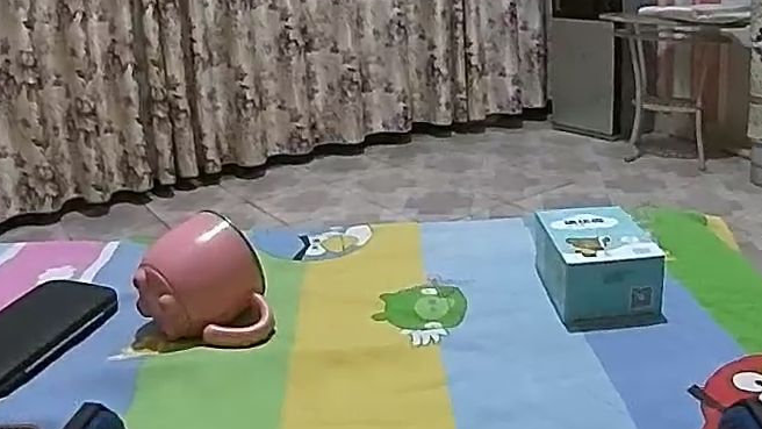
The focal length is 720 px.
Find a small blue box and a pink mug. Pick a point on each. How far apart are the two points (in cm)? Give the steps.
Small blue box: at (601, 263), depth ≈ 46.3 cm
Pink mug: at (200, 284), depth ≈ 46.3 cm
Offset across the image ≈ 26.6 cm
Depth offset = 46.3 - 46.3 = 0.0 cm
Distance = sqrt(offset across the image^2 + depth offset^2) = sqrt(26.6^2 + 0.0^2) = 26.6 cm
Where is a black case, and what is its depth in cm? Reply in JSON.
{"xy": [0, 352], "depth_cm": 42.6}
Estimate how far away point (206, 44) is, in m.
2.435
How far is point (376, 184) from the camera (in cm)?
248.4
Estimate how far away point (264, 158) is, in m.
2.701
